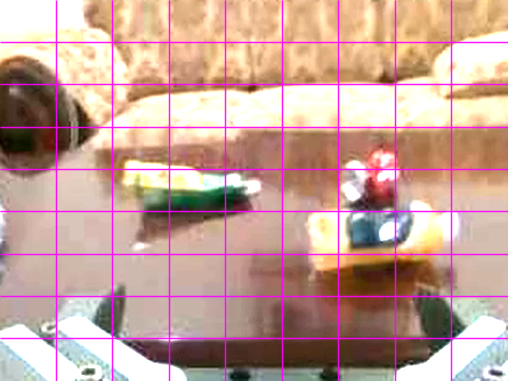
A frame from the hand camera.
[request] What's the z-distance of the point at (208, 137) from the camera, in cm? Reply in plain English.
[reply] Looks like 197 cm.
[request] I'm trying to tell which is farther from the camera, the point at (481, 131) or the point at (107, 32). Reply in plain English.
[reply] That would be the point at (107, 32).
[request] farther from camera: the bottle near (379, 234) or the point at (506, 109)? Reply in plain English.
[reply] I'd go with the point at (506, 109).
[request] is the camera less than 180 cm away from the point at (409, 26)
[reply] No
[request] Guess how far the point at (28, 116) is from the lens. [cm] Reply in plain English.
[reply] I'd estimate 207 cm.
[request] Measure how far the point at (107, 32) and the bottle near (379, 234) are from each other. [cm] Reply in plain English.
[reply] 195 cm
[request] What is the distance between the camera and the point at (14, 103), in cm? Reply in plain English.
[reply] 207 cm from the camera.
